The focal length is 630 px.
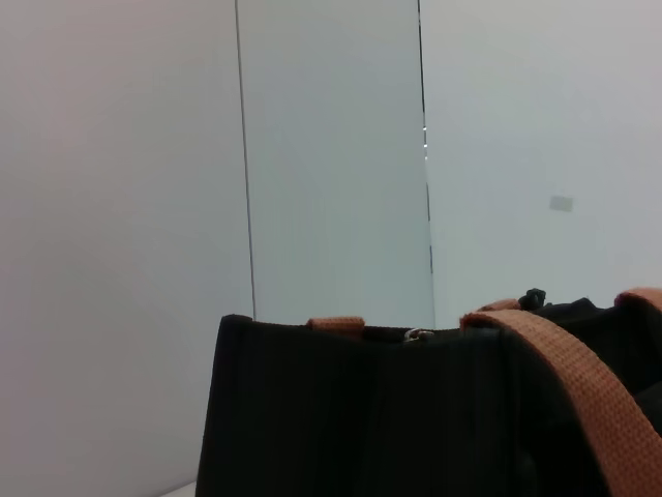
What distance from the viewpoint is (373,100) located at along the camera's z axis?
0.869 meters

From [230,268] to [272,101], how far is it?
20.2 cm

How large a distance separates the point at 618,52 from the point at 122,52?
24.82 inches

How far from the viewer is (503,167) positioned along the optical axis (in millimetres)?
911

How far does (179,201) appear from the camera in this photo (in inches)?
24.73

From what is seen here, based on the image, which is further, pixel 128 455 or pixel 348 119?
pixel 348 119

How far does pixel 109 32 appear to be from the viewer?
1.867 feet

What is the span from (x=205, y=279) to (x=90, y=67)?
22.7cm

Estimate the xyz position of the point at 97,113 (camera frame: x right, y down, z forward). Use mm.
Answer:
(-199, -122, 560)

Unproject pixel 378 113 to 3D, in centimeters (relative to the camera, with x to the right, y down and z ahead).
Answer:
(7.5, -19.2, 87.6)

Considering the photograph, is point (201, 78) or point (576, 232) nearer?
point (201, 78)

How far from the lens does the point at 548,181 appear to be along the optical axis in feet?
2.902

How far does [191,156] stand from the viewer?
2.101ft

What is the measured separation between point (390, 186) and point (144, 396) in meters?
0.455

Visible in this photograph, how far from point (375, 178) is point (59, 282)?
0.462 metres

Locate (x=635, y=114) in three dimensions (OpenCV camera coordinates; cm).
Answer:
(40.7, -17.9, 83.2)

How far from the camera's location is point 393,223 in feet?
2.939

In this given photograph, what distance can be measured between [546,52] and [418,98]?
0.608 ft

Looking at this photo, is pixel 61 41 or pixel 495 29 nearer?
pixel 61 41

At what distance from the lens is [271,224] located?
0.724 m

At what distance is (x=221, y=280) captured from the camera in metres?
0.669
